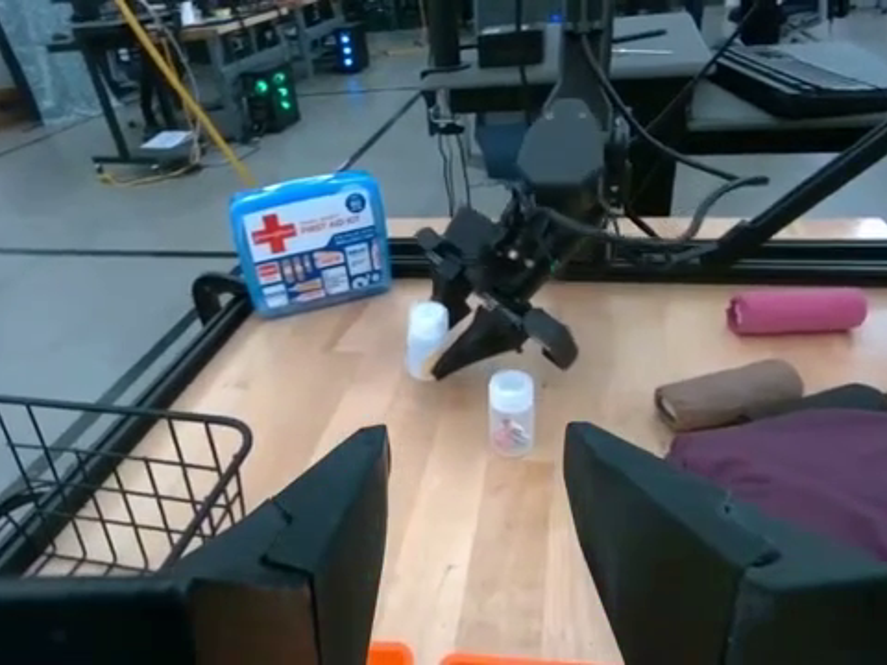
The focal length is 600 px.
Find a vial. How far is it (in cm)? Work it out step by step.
Location: (427, 340)
Edges: (425, 379), (428, 302)
Apparent span = sqrt((428 - 425)^2 + (379 - 302)^2) = 77 px
Real span: about 6.9 cm
Depth = focal length * real span / apparent span = 600 * 6.9 / 77 = 53.8 cm
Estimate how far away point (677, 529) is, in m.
0.068
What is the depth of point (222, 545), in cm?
6.3
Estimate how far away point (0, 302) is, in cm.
276.7
